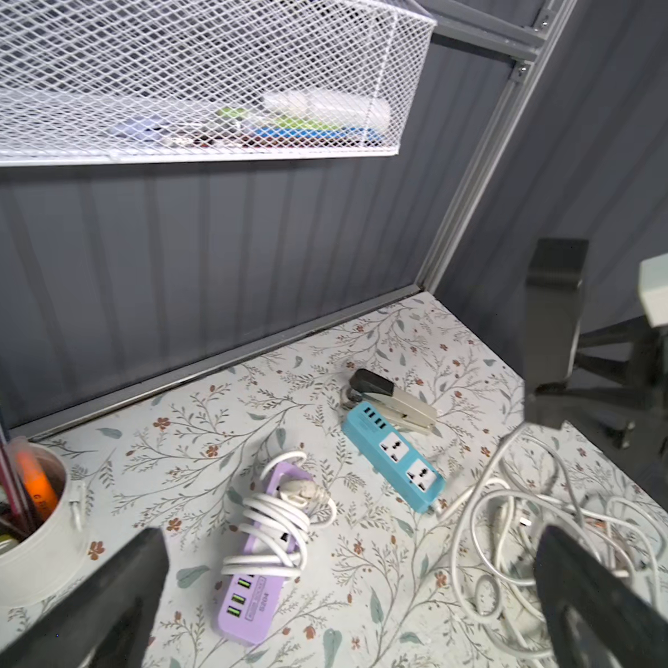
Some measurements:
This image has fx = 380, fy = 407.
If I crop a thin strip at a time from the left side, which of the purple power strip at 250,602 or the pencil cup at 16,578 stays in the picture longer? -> the purple power strip
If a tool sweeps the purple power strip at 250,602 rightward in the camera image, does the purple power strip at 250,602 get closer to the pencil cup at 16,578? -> no
